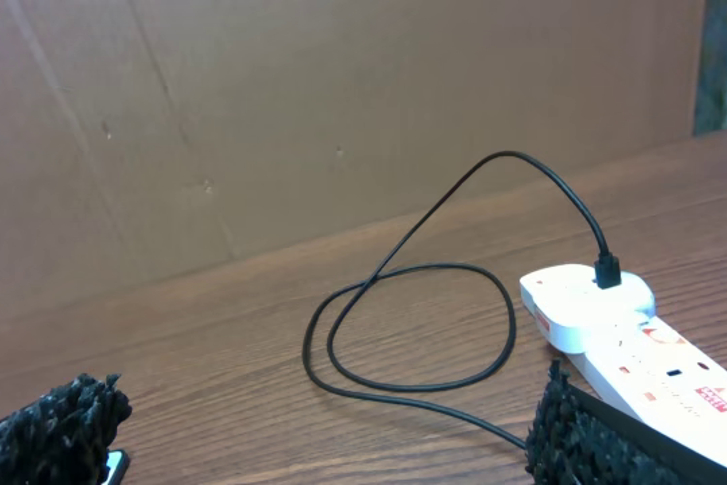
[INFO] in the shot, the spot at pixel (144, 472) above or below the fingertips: below
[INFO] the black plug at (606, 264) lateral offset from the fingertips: 7.1 inches right
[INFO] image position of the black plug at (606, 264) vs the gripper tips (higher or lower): higher
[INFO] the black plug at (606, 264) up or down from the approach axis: down
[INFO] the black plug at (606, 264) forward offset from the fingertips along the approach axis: 7.0 inches
